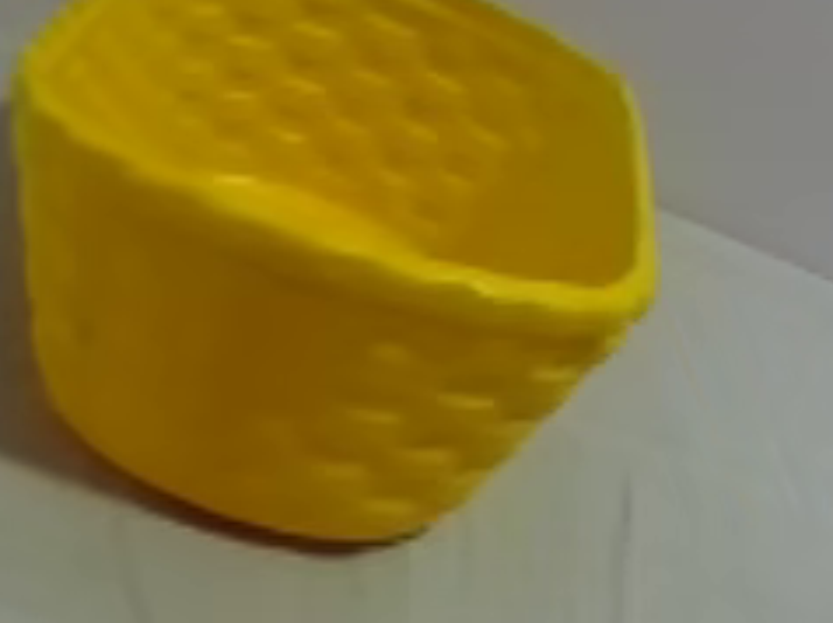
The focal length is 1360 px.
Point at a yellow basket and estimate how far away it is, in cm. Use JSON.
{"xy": [330, 162], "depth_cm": 55.3}
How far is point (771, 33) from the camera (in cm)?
62.0
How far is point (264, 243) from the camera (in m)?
0.335
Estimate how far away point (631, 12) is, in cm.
62.6
